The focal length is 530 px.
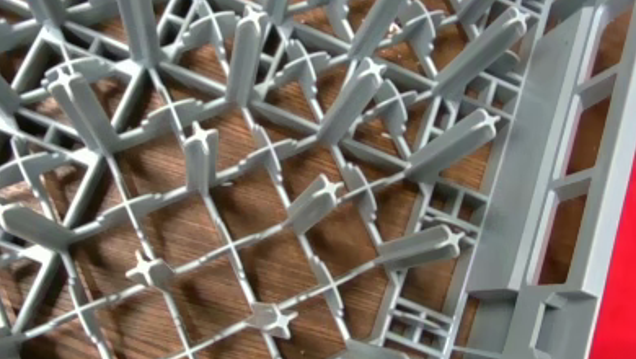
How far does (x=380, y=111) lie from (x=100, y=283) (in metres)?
0.17

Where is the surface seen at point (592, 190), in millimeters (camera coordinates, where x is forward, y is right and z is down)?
(222, 113, 5)

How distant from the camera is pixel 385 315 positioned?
0.892 ft

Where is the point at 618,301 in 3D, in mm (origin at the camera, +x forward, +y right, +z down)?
(315, 178, 72)

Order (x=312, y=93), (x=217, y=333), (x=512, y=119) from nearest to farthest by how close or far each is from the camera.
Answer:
1. (x=217, y=333)
2. (x=312, y=93)
3. (x=512, y=119)

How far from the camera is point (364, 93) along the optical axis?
0.740ft

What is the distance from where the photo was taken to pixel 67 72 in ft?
0.66

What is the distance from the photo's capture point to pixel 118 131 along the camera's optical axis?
0.27 m

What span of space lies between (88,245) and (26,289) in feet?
0.12

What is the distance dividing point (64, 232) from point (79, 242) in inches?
1.02

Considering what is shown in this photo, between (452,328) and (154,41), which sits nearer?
(154,41)

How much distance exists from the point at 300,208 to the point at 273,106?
0.08 metres

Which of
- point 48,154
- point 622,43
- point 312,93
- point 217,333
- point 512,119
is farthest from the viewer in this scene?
point 622,43

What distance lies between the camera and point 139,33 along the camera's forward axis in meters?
0.24

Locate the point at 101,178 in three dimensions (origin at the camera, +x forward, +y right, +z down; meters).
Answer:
(0.270, -0.112, 0.000)

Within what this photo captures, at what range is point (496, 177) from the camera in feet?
1.00

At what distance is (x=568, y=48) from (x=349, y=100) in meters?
0.14

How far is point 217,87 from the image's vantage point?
0.919 feet

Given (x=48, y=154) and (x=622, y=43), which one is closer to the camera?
(x=48, y=154)

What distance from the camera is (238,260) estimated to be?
0.25m

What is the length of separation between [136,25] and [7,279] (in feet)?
0.46

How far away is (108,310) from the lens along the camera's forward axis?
0.840 feet
